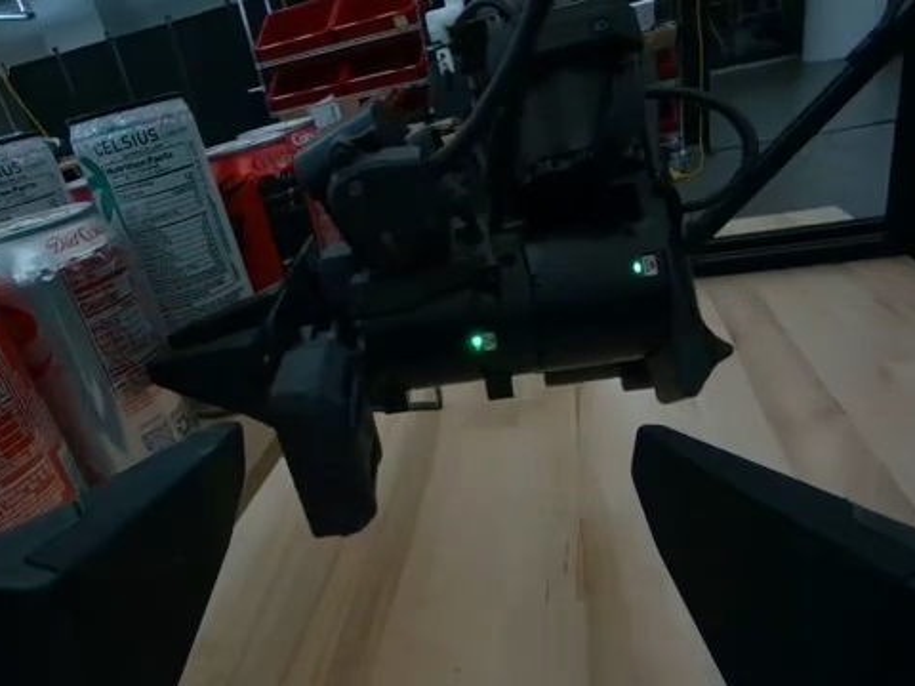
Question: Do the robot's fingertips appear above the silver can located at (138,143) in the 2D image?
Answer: no

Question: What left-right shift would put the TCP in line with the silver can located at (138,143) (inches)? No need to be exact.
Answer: left by 5

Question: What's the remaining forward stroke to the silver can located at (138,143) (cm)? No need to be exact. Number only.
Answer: 19

